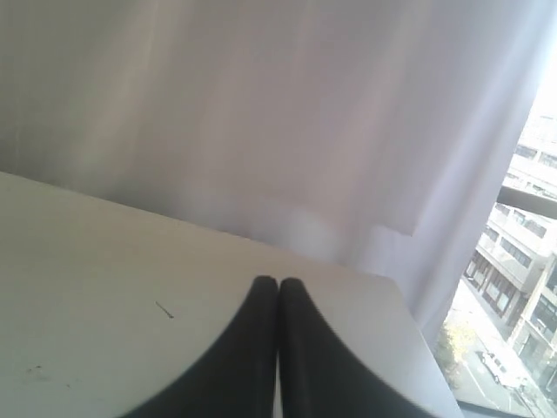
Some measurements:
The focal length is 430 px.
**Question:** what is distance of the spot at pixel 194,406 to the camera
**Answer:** Roughly 0.060 metres.

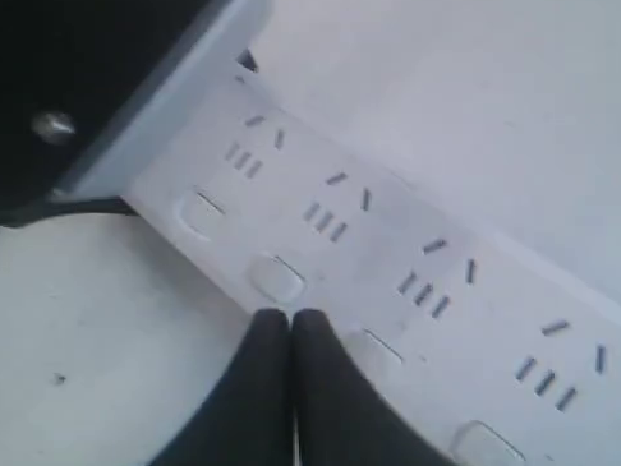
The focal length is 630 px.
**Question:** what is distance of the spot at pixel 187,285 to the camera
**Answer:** Roughly 0.258 metres.

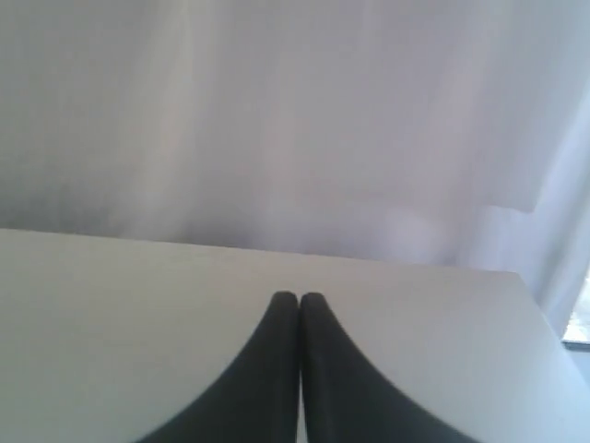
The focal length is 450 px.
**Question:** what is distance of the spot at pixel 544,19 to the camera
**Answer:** Roughly 0.571 metres.

